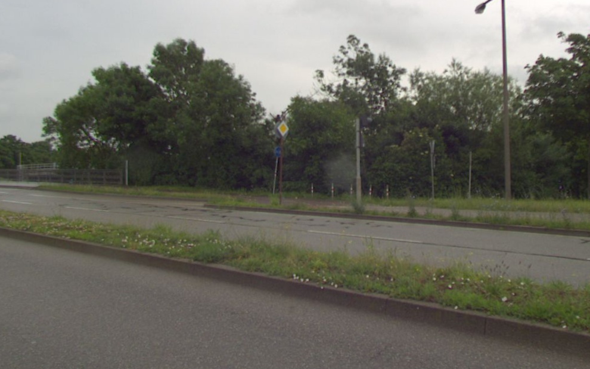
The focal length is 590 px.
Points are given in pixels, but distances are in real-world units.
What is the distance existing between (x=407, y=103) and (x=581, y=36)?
44.2 ft

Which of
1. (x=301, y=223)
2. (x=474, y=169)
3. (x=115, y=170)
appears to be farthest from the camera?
(x=115, y=170)

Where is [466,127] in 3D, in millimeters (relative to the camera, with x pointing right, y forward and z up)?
(10538, 35647, 3360)

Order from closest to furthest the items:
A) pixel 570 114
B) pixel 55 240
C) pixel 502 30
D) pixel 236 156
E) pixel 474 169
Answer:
pixel 55 240 < pixel 502 30 < pixel 570 114 < pixel 474 169 < pixel 236 156

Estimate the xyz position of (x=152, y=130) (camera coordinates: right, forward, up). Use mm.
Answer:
(-8960, 38007, 3326)

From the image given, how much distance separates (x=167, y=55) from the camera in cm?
3958

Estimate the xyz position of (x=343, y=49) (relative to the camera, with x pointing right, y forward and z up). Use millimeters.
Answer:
(4313, 51681, 11564)

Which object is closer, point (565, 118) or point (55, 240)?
point (55, 240)

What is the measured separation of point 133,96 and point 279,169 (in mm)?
10504

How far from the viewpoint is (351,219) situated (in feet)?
56.8

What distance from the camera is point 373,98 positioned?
47435mm

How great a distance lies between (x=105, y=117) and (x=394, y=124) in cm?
1904

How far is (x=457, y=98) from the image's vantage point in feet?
127

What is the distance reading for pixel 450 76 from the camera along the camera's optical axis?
39.1 m

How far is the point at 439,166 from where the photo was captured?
3451 cm

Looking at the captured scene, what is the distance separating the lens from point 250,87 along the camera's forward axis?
3698 cm

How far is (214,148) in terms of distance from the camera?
37.2 meters

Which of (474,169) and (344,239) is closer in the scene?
(344,239)

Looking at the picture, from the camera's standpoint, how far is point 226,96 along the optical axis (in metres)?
35.2

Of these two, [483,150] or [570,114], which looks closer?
[570,114]

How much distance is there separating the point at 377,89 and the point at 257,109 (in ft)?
36.1

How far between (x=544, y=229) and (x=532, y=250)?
377 centimetres

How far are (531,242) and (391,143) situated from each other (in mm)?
28012
